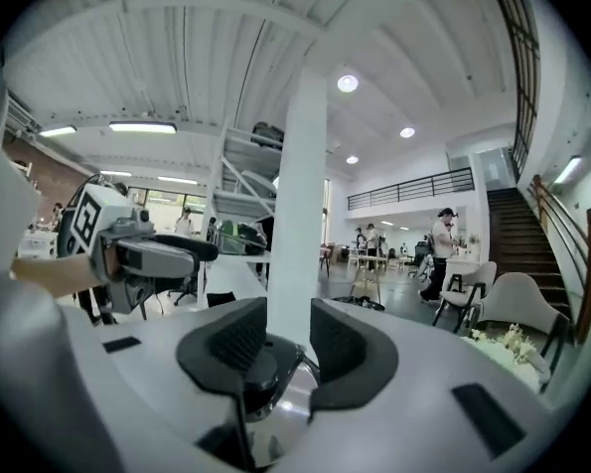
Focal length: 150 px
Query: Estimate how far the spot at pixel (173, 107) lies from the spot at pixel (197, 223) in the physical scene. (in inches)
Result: 167.7 in
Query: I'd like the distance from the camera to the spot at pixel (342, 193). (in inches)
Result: 282.3 in
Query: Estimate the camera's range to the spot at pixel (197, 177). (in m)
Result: 3.643 m
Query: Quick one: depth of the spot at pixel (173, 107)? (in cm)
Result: 134.8 cm
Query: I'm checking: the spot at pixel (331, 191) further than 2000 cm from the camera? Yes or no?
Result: no
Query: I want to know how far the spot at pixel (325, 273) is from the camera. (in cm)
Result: 430.9 cm
